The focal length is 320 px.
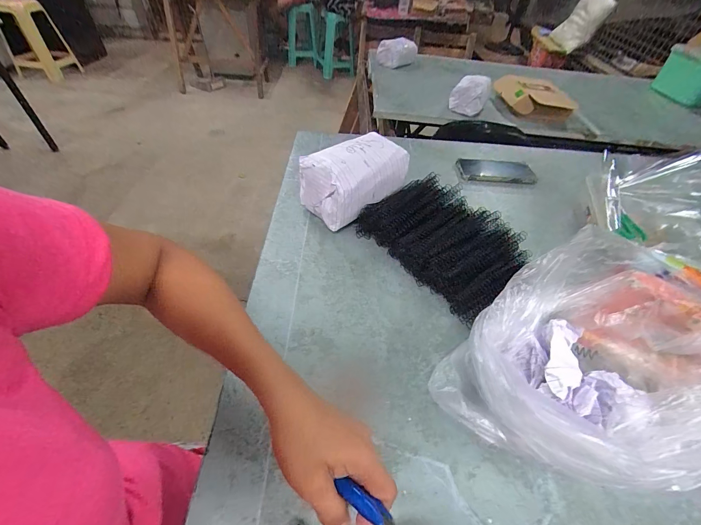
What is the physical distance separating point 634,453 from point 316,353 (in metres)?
0.31

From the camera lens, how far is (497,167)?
0.77 m

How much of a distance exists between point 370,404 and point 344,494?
13.6 cm

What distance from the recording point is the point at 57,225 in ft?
0.71

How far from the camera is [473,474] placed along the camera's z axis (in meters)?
0.32

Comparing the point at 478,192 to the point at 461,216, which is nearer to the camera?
the point at 461,216

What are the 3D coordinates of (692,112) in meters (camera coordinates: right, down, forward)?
(2.027, -0.889, 1.895)

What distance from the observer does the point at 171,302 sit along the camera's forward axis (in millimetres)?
290

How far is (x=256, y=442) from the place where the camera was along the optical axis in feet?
1.08

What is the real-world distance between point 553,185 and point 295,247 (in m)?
0.64

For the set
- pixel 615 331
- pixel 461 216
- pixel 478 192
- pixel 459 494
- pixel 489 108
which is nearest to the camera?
pixel 459 494

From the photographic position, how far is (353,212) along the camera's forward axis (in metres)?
0.54

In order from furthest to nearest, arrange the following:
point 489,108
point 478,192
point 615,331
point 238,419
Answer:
1. point 489,108
2. point 478,192
3. point 615,331
4. point 238,419

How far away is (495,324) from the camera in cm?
35.9

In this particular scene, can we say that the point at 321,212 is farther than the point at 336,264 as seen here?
Yes

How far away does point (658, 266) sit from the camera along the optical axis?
0.39 m

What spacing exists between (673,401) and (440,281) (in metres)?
0.27

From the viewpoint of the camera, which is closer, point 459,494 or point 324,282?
point 459,494

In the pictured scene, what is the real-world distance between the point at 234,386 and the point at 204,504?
10.7 cm

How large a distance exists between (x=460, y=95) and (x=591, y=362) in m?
1.27

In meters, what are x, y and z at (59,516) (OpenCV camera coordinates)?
(-0.152, 0.133, 0.167)

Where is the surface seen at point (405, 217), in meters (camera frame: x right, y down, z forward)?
(0.090, -0.074, 0.527)

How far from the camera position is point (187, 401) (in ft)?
3.88
